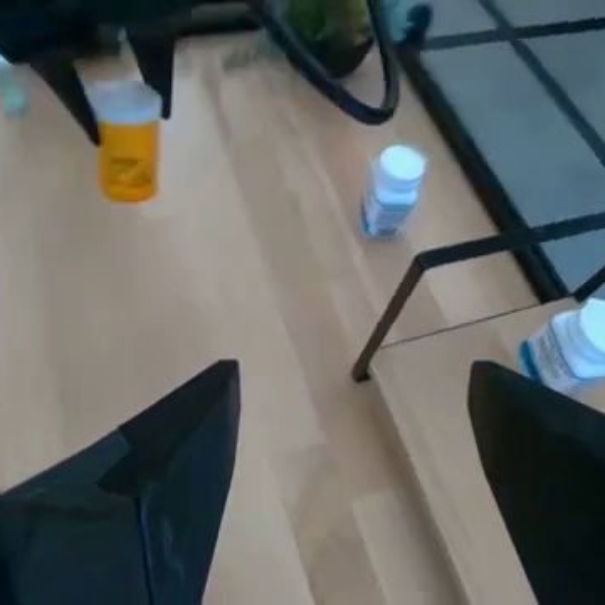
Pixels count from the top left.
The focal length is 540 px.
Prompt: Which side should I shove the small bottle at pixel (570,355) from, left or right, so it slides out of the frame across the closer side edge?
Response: left

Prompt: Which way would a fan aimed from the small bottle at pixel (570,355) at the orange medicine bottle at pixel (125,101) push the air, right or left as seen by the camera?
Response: left

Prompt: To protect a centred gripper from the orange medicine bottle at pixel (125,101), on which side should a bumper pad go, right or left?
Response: left

